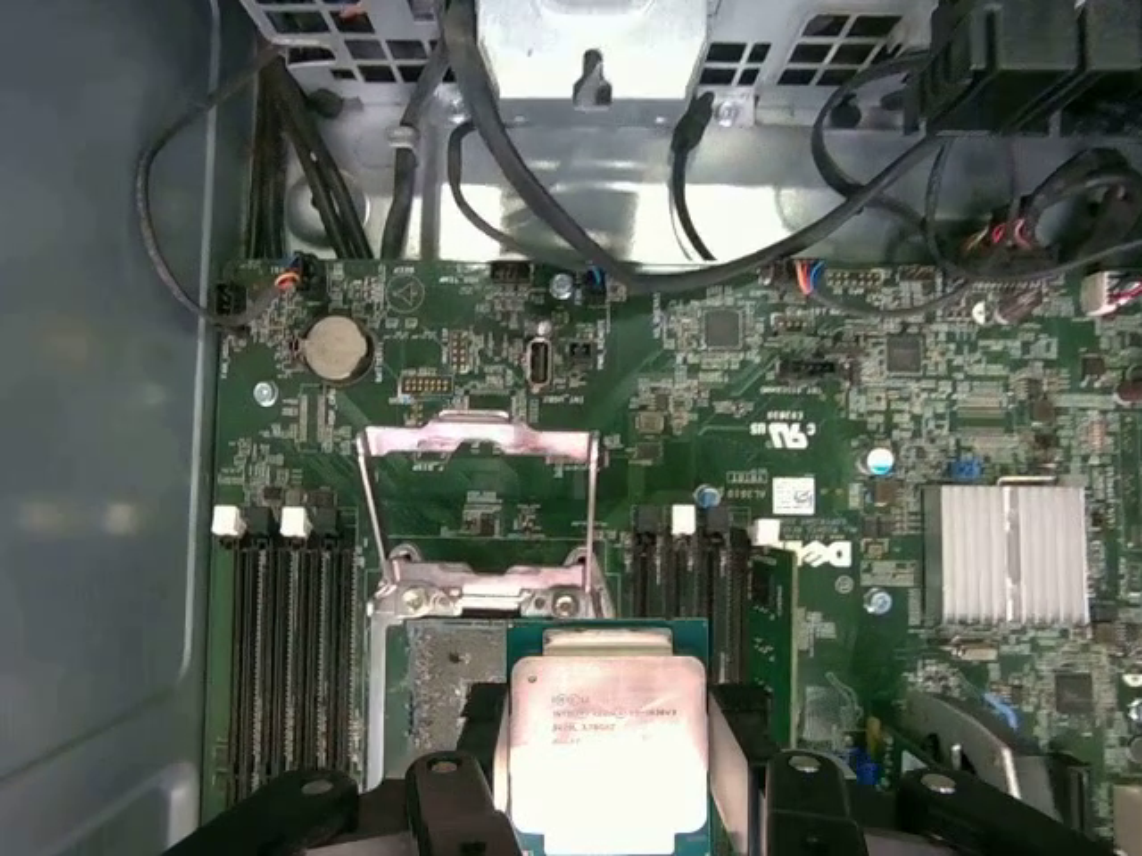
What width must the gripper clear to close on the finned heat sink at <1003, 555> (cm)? Around 4.5cm, I'd say.
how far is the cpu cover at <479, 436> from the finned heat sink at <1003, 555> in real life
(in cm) 16.3cm
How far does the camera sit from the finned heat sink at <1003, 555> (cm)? Approximately 20.9cm.
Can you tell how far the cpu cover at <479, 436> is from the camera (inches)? Roughly 8.8in from the viewpoint.
